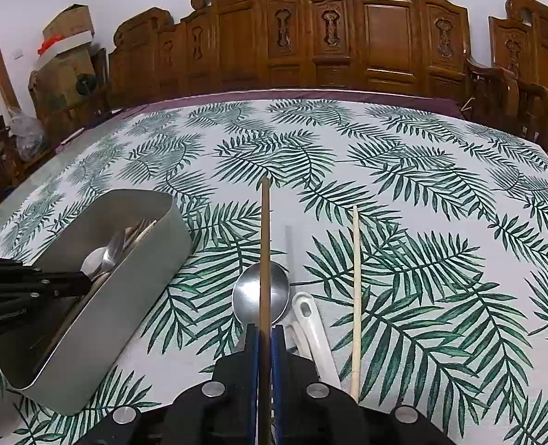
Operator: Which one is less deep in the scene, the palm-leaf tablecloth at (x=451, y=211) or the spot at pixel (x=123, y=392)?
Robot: the spot at pixel (x=123, y=392)
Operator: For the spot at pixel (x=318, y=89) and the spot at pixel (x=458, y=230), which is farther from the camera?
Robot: the spot at pixel (x=318, y=89)
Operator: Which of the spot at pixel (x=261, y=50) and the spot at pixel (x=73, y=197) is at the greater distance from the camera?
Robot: the spot at pixel (x=261, y=50)
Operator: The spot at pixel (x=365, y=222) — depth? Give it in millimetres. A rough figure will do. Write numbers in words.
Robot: two hundred sixty-one millimetres
